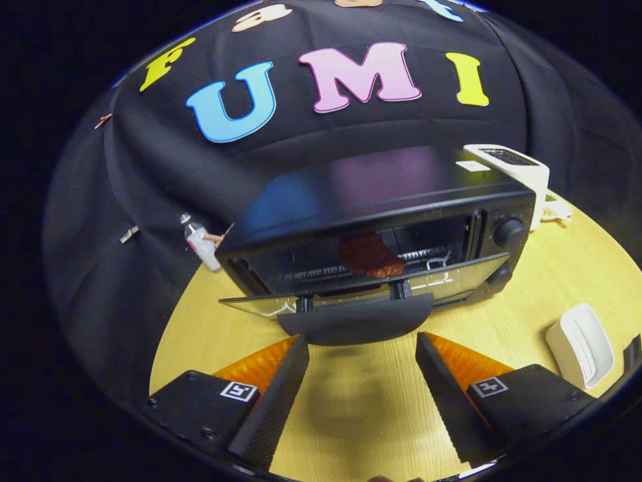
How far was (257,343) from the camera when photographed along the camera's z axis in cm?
31.0

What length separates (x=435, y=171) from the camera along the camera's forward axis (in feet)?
0.68

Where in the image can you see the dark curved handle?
(355, 320)

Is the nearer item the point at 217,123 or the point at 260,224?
the point at 260,224

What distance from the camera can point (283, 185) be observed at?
31.0cm

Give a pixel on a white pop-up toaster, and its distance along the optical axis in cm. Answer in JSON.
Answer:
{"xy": [512, 167], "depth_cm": 24.4}

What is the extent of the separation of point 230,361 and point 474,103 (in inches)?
42.19

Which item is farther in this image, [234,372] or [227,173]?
[227,173]

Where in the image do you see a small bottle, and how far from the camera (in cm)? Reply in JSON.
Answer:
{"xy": [199, 244], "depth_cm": 47.6}

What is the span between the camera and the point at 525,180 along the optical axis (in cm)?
23.5

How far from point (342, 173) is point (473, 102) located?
2.321ft

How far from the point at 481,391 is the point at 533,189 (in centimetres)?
40.6

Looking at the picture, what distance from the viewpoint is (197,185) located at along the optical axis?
0.67 meters

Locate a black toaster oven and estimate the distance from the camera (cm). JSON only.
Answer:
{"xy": [385, 201], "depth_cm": 18.3}

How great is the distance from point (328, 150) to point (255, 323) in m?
0.58

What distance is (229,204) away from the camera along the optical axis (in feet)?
2.40

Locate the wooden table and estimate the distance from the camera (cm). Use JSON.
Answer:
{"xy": [358, 408], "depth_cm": 17.8}

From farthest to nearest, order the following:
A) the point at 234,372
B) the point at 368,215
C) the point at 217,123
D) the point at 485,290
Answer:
the point at 217,123, the point at 485,290, the point at 368,215, the point at 234,372

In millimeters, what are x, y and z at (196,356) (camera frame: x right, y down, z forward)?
(-270, 259, 334)

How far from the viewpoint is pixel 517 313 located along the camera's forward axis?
0.19m

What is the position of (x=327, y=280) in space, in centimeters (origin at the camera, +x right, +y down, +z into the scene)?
(0.9, 6.7, 32.2)

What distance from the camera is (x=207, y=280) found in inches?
20.52
